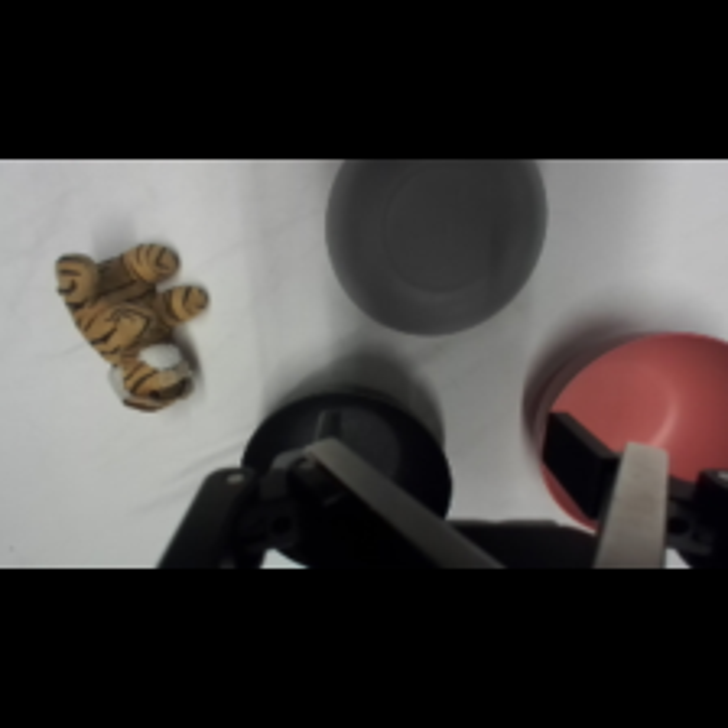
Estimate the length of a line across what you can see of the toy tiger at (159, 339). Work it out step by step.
Physical size ≈ 12.5 cm
Opposite edges: (111, 258), (191, 391)
Size in the image = √((191 − 111)² + (391 − 258)²) = 155 px
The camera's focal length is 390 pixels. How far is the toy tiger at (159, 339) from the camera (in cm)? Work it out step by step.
Distance from the camera = focal length × physical size ÷ size in the image = 390 × 12.5 ÷ 155 = 31.5 cm
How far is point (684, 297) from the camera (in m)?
0.33
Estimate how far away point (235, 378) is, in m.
0.37
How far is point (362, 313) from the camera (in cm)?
34.5
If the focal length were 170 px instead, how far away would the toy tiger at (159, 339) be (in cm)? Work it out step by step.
Distance from the camera = focal length × physical size ÷ size in the image = 170 × 12.5 ÷ 155 = 13.7 cm
